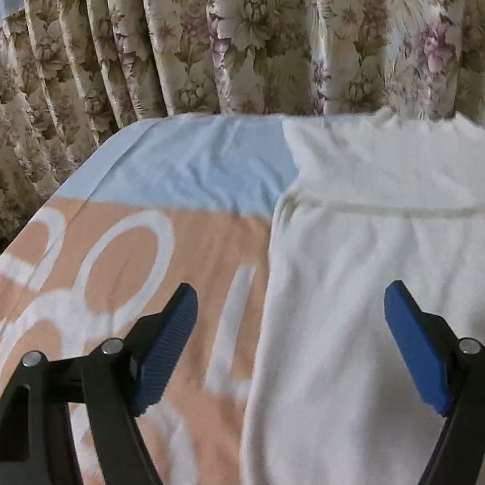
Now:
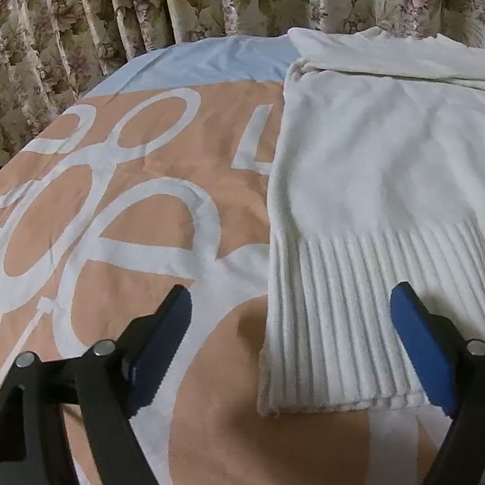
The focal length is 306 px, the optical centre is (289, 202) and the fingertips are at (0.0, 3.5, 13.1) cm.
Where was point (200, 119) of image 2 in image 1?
[171, 283]
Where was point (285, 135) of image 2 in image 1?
[265, 347]
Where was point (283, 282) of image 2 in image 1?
out of view
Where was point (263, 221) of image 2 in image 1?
[237, 467]
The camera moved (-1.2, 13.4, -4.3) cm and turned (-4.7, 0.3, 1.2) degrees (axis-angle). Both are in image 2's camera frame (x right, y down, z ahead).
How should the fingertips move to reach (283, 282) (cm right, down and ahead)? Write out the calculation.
Same point in image 1: out of view, so can't triangulate
Estimated depth ~ 14.3 cm
Right of the camera = (x - centre x) * depth / focal length = (283 - 289) * 14.3 / 306 = -0.3 cm
Down from the camera = (y - centre y) * depth / focal length = (282 - 202) * 14.3 / 306 = 3.7 cm
Offset = (right, down, depth) - fingertips = (-0.3, 3.7, 14.3) - (0.0, 3.5, 13.1) = (-0.3, 0.2, 1.2) cm
Between the fingers? maybe
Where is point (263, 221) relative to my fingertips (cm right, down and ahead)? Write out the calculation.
Same point in image 1: (237, 467)
Lens distortion: too large to triangulate
Estimated depth ~ 18.3 cm
Right of the camera = (x - centre x) * depth / focal length = (263 - 289) * 18.3 / 306 = -1.6 cm
Down from the camera = (y - centre y) * depth / focal length = (221 - 202) * 18.3 / 306 = 1.1 cm
Offset = (right, down, depth) - fingertips = (-1.6, 1.1, 18.3) - (0.0, 3.5, 13.1) = (-1.6, -2.4, 5.2) cm
Between the fingers? no
